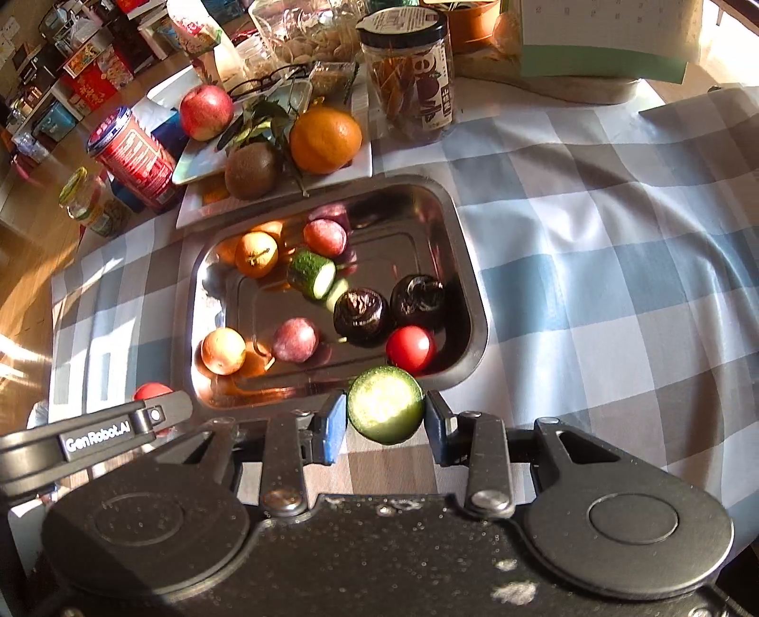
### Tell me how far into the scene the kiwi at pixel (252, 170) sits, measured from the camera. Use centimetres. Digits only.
30.1

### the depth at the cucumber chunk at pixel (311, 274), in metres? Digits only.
0.278

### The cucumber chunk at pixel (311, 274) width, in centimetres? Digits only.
4.1

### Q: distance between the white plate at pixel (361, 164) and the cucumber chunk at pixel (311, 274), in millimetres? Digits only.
128

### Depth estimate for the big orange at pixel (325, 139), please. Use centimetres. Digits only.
28.3

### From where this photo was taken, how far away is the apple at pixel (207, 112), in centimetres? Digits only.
35.1

